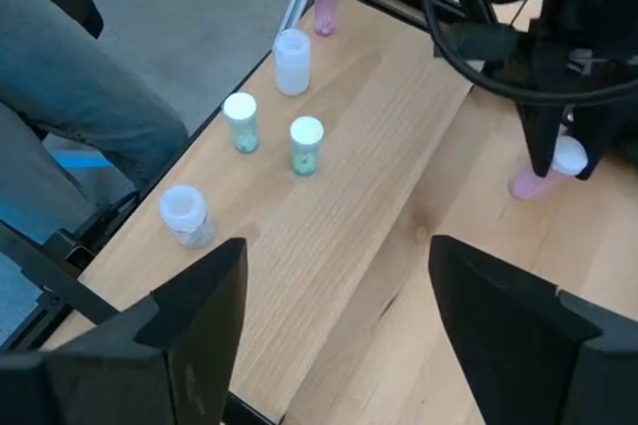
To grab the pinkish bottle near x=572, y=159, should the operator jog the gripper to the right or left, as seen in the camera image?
right
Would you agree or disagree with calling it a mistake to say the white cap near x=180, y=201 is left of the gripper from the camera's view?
disagree
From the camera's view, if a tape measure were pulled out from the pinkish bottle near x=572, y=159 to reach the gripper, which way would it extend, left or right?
left
